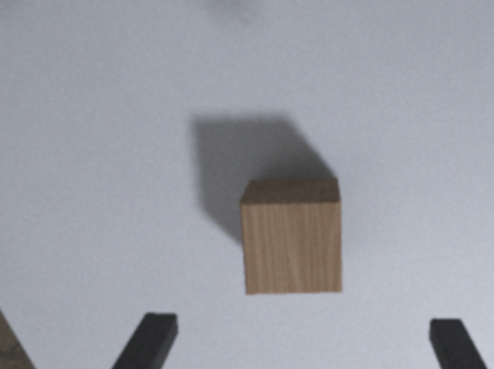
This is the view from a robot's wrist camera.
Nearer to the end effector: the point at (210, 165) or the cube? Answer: The cube
